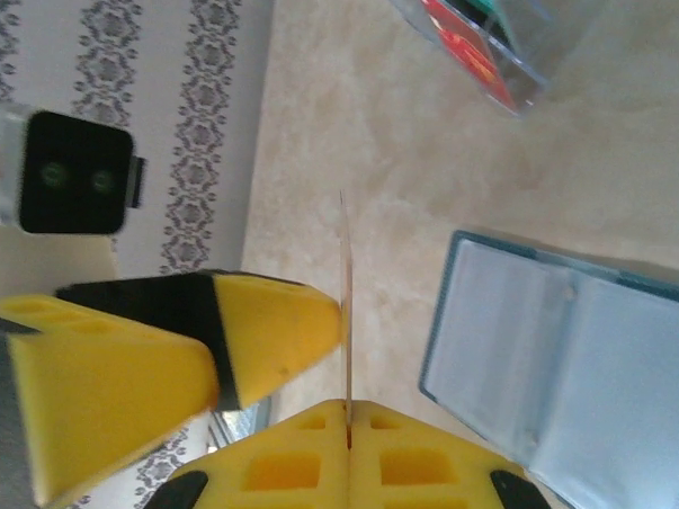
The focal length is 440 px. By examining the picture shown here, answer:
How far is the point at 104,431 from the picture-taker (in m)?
0.091

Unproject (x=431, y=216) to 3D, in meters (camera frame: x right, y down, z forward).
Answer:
(0.061, -0.025, 0.293)

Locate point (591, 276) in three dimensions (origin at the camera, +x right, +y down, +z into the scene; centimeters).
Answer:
(10.8, 0.9, 18.7)

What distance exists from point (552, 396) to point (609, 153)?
0.362ft

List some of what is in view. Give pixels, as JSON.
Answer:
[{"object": "clear tray", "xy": [524, 60]}, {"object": "card", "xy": [346, 276]}]

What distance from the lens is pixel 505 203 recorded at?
9.48 inches

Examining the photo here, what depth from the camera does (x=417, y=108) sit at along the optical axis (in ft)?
1.042

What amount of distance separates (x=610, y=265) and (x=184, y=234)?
1.986 ft

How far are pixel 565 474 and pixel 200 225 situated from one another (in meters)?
0.607

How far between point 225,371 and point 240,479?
0.126m

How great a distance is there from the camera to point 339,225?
404 millimetres

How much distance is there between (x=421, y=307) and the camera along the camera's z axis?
0.294 m

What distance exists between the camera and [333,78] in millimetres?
441

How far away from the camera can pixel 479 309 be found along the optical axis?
0.780 feet

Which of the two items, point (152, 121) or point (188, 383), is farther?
point (152, 121)

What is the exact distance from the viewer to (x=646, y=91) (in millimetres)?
181

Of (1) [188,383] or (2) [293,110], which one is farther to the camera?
(2) [293,110]

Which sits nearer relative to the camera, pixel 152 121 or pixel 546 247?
pixel 546 247
